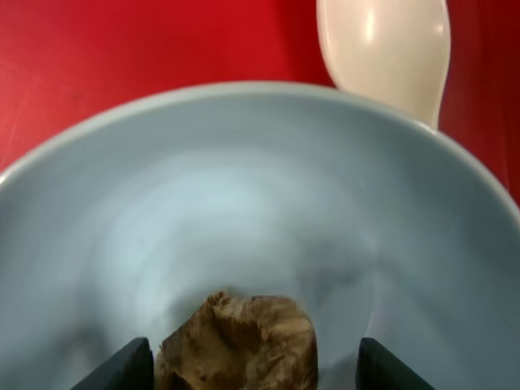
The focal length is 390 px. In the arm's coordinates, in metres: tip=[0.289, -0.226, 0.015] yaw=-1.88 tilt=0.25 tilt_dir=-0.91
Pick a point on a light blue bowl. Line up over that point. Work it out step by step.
Light blue bowl: at (266, 188)
Where the gripper would land: (254, 358)
Gap right in the image ≈ 0.006 m
Gap up in the image ≈ 0.039 m
Image right, in the arm's axes = (cos(yaw), sin(yaw)) = (cos(-1.88), sin(-1.88)) = (-0.304, -0.953)
Image up, in the arm's axes = (-sin(yaw), cos(yaw)) = (0.953, -0.304)
Move = gap right × image right + gap up × image up = 0.006 × (-0.304, -0.953) + 0.039 × (0.953, -0.304) = (0.035, -0.018) m
Target = tip + move = (0.289, -0.226) + (0.035, -0.018) = (0.324, -0.244) m
Length of the move = √(0.035² + (-0.018)²) = 0.039 m
Lined up already (within 0.02 m)? 0.039 ≥ 0.02, so no
